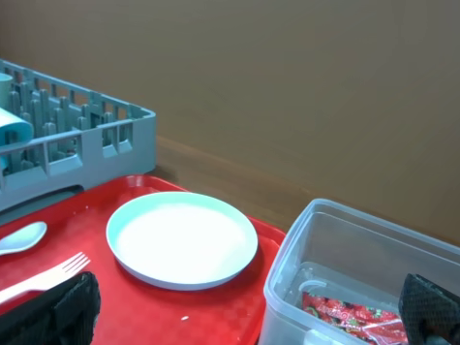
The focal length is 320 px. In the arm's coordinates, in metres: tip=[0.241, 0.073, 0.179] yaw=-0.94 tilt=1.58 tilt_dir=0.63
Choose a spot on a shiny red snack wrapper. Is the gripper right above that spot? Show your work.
Shiny red snack wrapper: at (374, 325)
Going straight down, the gripper lands: below the image
Offset right in the image ≈ 0.165 m
Offset up in the image ≈ 0.156 m
Image right, in the arm's axes = (cos(yaw), sin(yaw)) = (cos(-0.94), sin(-0.94)) = (0.590, -0.808)
Image up, in the arm's axes = (-sin(yaw), cos(yaw)) = (0.808, 0.590)
Move = offset right · image right + offset up · image up = 0.165 · (0.590, -0.808) + 0.156 · (0.808, 0.590) = (0.223, -0.041) m
New position = tip + move = (0.241, 0.073) + (0.223, -0.041) = (0.464, 0.032) m
Length of the move = √(0.223² + (-0.041)²) = 0.227 m
Lined up (within 0.02 m)? 0.227 ≥ 0.02, so no
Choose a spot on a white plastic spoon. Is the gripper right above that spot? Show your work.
White plastic spoon: at (21, 240)
Going straight down, the gripper lands: below the image
Offset right in the image ≈ -0.215 m
Offset up in the image ≈ 0.203 m
Image right, in the arm's axes = (cos(yaw), sin(yaw)) = (cos(-0.94), sin(-0.94)) = (0.590, -0.808)
Image up, in the arm's axes = (-sin(yaw), cos(yaw)) = (0.808, 0.590)
Move = offset right · image right + offset up · image up = -0.215 · (0.590, -0.808) + 0.203 · (0.808, 0.590) = (0.037, 0.293) m
New position = tip + move = (0.241, 0.073) + (0.037, 0.293) = (0.278, 0.366) m
Length of the move = √(0.037² + 0.293²) = 0.295 m
Lined up (within 0.02 m)? 0.295 ≥ 0.02, so no
